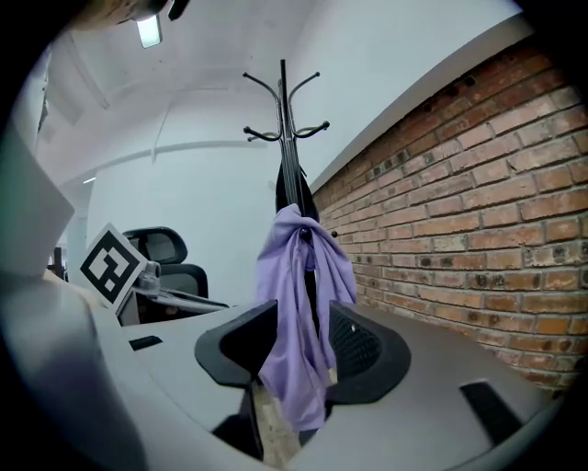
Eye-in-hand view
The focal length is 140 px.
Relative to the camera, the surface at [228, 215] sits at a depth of 1.145m.
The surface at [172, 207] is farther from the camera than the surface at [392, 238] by 0.461m.
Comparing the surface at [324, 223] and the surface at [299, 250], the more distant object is the surface at [324, 223].
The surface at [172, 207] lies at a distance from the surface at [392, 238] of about 1.622m.
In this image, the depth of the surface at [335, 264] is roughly 0.201m.
